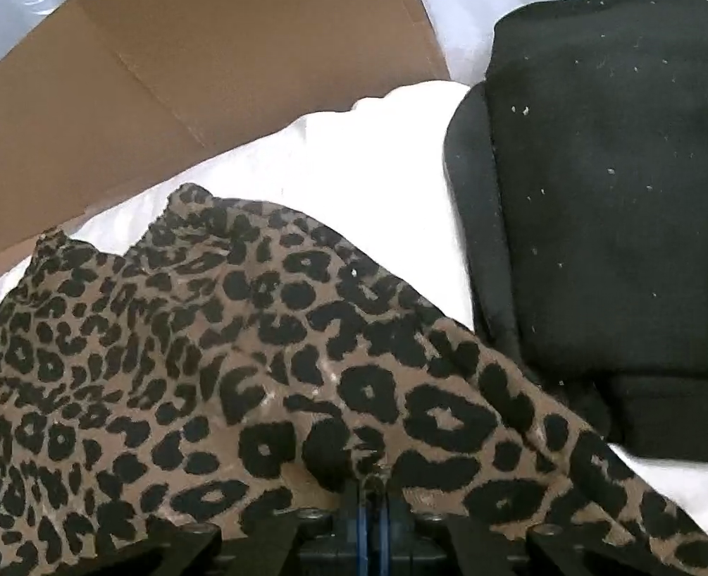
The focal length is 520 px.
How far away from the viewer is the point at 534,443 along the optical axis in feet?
0.543

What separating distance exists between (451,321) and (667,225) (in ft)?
0.312

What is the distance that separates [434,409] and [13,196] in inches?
25.08

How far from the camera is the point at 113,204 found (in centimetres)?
54.5

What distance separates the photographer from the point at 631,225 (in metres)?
0.183

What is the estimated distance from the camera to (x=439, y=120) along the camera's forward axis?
1.039 feet

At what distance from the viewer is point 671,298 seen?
162 mm

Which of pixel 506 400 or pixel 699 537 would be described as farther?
pixel 506 400

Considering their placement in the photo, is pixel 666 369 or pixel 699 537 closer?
pixel 699 537

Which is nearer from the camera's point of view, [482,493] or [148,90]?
[482,493]

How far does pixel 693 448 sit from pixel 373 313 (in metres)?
0.140

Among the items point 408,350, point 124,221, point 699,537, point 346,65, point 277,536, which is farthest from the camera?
point 124,221

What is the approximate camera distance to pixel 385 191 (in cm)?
29.0

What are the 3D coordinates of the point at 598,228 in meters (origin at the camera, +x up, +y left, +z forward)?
(0.026, -0.094, 0.191)

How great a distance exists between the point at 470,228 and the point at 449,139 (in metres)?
0.076

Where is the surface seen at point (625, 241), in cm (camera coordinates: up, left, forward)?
(2.0, -10.1, 18.1)

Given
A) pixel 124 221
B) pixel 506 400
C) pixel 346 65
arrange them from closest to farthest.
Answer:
pixel 506 400, pixel 346 65, pixel 124 221

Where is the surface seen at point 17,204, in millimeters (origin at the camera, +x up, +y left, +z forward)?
(125, 440, 590)

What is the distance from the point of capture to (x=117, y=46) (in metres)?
0.389

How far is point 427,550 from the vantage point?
88 mm

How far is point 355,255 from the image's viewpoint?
0.258 metres

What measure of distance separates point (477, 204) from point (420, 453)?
126 mm

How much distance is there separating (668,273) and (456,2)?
0.879ft
